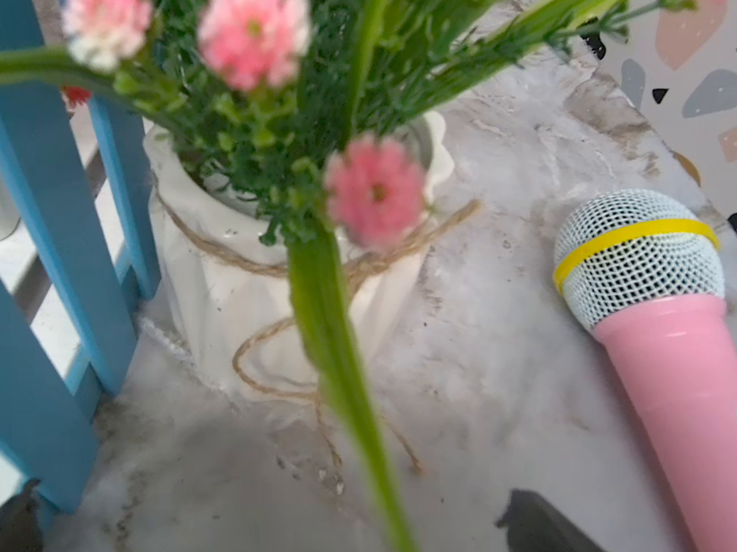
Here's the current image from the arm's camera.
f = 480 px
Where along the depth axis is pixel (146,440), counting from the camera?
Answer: 14.9 cm
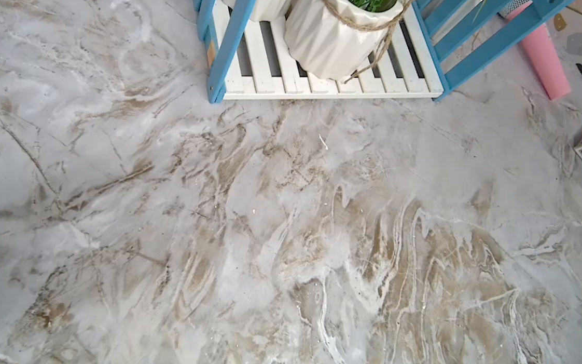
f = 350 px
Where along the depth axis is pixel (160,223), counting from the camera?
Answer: 27.7 cm
